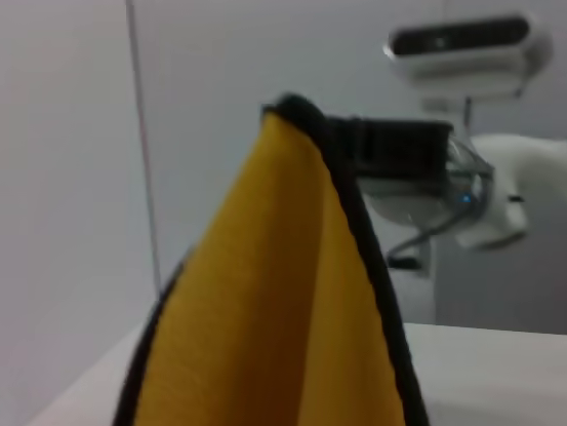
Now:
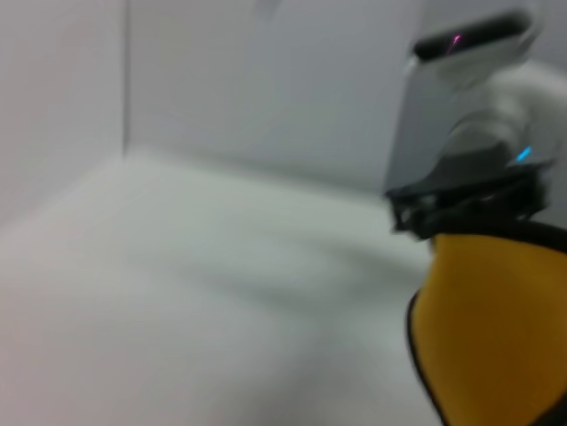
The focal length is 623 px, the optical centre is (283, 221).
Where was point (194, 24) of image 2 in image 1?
[208, 180]
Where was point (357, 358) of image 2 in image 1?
out of view
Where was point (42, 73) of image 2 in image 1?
[57, 258]
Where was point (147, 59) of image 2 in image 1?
[167, 222]
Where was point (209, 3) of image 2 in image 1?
[219, 158]
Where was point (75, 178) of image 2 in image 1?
[105, 356]
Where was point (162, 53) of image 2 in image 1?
[181, 214]
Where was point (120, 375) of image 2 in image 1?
out of view
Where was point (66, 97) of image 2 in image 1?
[85, 276]
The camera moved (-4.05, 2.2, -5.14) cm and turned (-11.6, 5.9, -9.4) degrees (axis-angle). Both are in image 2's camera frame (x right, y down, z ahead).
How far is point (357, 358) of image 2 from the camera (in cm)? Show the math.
Same point in image 1: out of view, so can't triangulate
Depth: about 57.4 cm
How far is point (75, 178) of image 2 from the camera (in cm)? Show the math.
Same point in image 1: (105, 356)
Lens distortion: small
Corrected for the turn = (105, 356) rotated by (11.6, -5.9, 9.4) degrees = (27, 194)
Parallax in x = 27 - 75 = -48 px
Pixels from centre = 27 - 283 = -256 px
Depth = (focal length * move right - pixels from centre * move ahead) / parallax = (623 * (-4.05) - (-256) * (-5.14)) / (-48) = (-2523.15 - 1315.84) / (-48) = -3838.99 / (-48) = 80.0 cm
